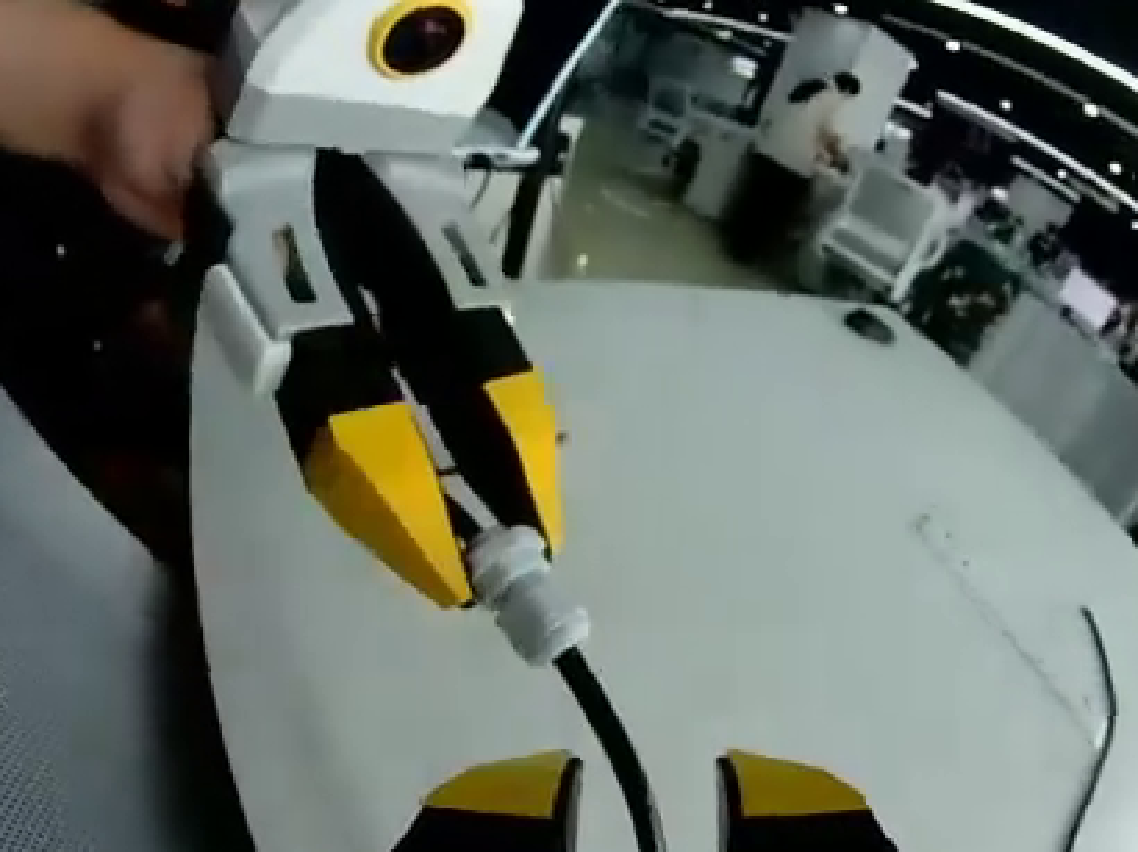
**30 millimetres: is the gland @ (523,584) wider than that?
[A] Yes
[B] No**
B

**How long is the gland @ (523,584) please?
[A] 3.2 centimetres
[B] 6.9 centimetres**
A

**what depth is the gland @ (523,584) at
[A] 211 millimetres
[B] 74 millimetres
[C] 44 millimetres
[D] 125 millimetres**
D

